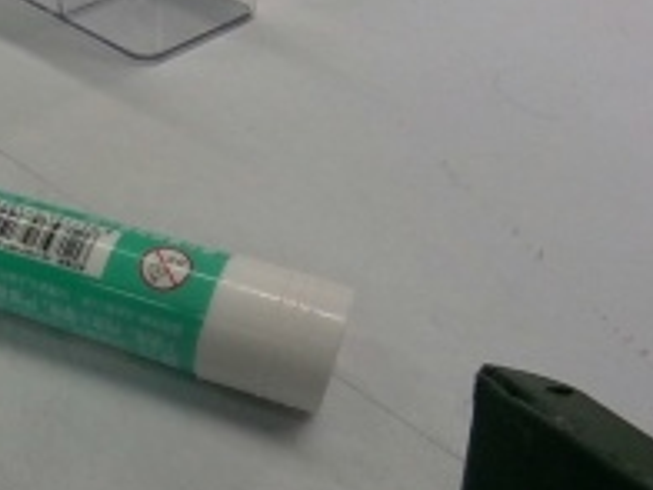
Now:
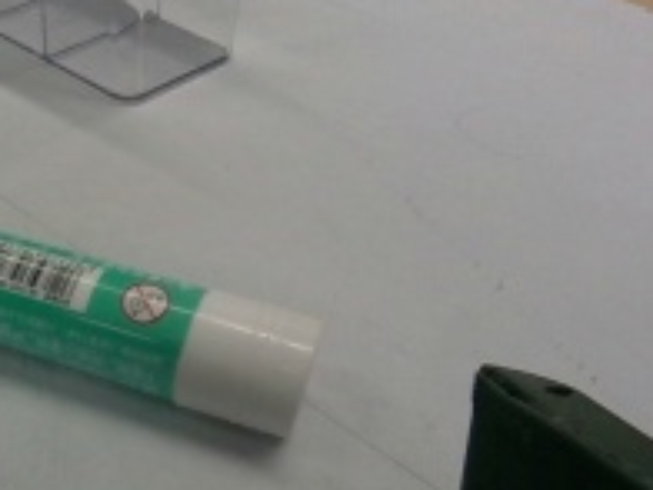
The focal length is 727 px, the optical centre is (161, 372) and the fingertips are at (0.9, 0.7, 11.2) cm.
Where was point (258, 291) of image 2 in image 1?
[284, 258]
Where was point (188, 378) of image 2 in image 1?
[210, 349]
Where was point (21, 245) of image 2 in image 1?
[33, 207]
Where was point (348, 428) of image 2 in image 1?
[379, 402]
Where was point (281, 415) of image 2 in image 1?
[309, 388]
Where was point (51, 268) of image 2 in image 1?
[65, 231]
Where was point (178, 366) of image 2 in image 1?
[200, 337]
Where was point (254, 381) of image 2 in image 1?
[281, 353]
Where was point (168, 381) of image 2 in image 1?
[189, 352]
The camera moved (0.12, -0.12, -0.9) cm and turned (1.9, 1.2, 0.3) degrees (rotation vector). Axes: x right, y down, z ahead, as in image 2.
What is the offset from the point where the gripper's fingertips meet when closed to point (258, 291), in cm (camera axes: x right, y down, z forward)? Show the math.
In image 1: (284, 258)
Lens distortion: small
Without the rotation = (284, 258) rotated by (-1.9, -1.2, -0.3) degrees = (267, 282)
Disparity in x = 267 − 258 = 9 px, too small to triangulate
Estimated depth ≈ 19.2 cm
Right of the camera = (x − centre x) × depth ÷ focal length = (258 − 161) × 19.2 ÷ 727 = 2.6 cm
Down from the camera = (y − centre y) × depth ÷ focal length = (291 − 372) × 19.2 ÷ 727 = -2.1 cm
Offset = (right, down, depth) − fingertips = (2.6, -2.1, 19.2) − (0.9, 0.7, 11.2) = (1.7, -2.8, 8.0) cm
Between the fingers? no
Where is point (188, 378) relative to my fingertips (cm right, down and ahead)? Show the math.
In image 1: (210, 349)
Lens distortion: small
Without the rotation = (210, 349) rotated by (-1.9, -1.2, -0.3) degrees = (195, 373)
Disparity in x = 195 − 188 = 7 px, too small to triangulate
Estimated depth ≈ 14.9 cm
Right of the camera = (x − centre x) × depth ÷ focal length = (188 − 161) × 14.9 ÷ 727 = 0.6 cm
Down from the camera = (y − centre y) × depth ÷ focal length = (378 − 372) × 14.9 ÷ 727 = 0.1 cm
Offset = (right, down, depth) − fingertips = (0.6, 0.1, 14.9) − (0.9, 0.7, 11.2) = (-0.3, -0.6, 3.7) cm
Between the fingers? no
